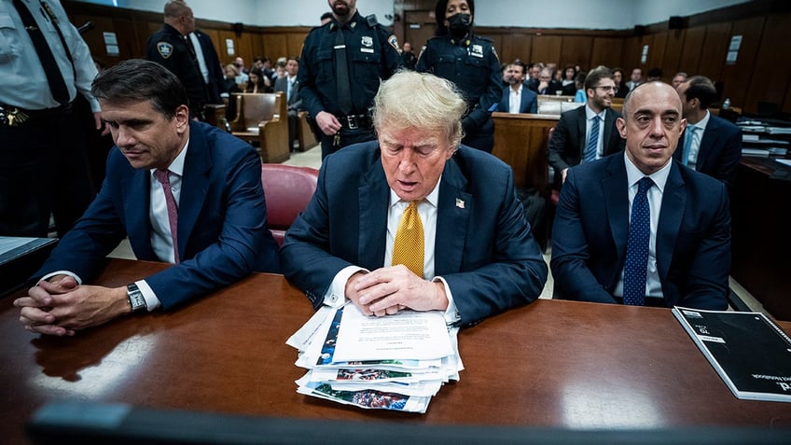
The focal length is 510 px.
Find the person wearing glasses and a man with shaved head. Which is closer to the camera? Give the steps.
Person wearing glasses: pixel (587, 128), depth: about 289.4 cm
Man with shaved head: pixel (644, 218), depth: about 151.9 cm
Comparison: 151.9 < 289.4
Closer: man with shaved head
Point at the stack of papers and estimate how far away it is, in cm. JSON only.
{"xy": [376, 357], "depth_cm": 96.8}
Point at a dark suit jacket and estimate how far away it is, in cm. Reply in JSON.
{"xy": [462, 240], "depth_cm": 133.2}
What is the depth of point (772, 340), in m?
1.055
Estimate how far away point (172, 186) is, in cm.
148.4
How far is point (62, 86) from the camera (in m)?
2.205
